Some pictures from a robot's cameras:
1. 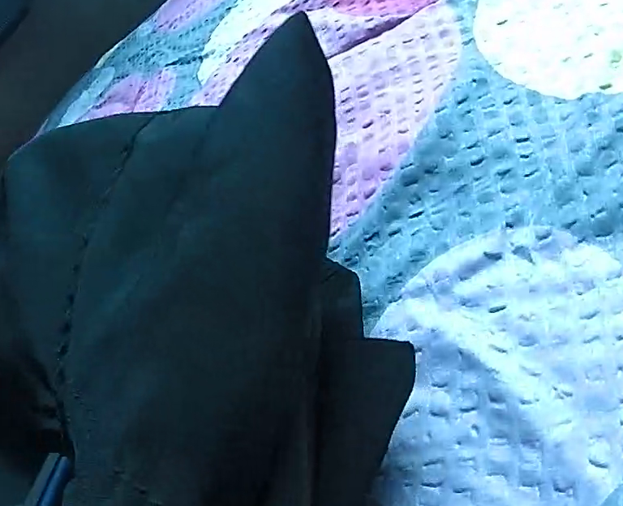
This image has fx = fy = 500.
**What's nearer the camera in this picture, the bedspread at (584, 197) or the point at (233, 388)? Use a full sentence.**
Of the bedspread at (584, 197) and the point at (233, 388), nearest the camera position is the point at (233, 388).

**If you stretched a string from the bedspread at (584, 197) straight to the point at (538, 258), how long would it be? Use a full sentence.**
The real-world distance between the bedspread at (584, 197) and the point at (538, 258) is approximately 23 mm.

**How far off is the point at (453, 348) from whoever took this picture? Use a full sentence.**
The point at (453, 348) is at a depth of 130 mm.

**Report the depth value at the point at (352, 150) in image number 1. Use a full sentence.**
The camera is separated from the point at (352, 150) in image number 1 by 196 mm.

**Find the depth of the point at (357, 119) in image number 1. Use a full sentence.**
The camera's distance to the point at (357, 119) in image number 1 comes out to 201 mm.

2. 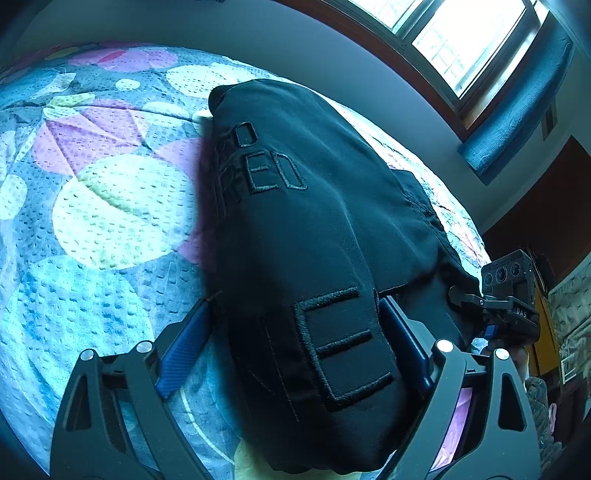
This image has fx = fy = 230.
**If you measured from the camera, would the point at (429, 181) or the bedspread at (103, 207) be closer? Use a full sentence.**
Out of the point at (429, 181) and the bedspread at (103, 207), closest to the camera is the bedspread at (103, 207).

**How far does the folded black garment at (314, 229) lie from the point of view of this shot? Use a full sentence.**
The folded black garment at (314, 229) lies at roughly 93 mm from the camera.

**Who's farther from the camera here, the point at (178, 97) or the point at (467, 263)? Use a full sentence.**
Of the point at (178, 97) and the point at (467, 263), the more remote from the camera is the point at (467, 263).

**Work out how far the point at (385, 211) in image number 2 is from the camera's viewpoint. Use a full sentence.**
The point at (385, 211) in image number 2 is at a depth of 166 mm.

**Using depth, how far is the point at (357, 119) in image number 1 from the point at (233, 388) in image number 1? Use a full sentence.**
The estimated distance from the point at (233, 388) in image number 1 to the point at (357, 119) in image number 1 is 145 mm.

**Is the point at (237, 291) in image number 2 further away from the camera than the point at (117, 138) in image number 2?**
No

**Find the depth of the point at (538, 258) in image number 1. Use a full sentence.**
Seen from the camera, the point at (538, 258) in image number 1 lies at a depth of 126 mm.

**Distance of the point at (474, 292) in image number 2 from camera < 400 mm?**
Yes

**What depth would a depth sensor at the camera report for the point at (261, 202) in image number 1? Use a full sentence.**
The range from the camera to the point at (261, 202) in image number 1 is 97 mm.

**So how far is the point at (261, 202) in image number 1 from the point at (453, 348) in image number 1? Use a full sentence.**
As the crow flies, the point at (261, 202) in image number 1 to the point at (453, 348) in image number 1 is 68 mm.

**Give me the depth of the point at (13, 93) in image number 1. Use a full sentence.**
Measured from the camera, the point at (13, 93) in image number 1 is 863 mm away.

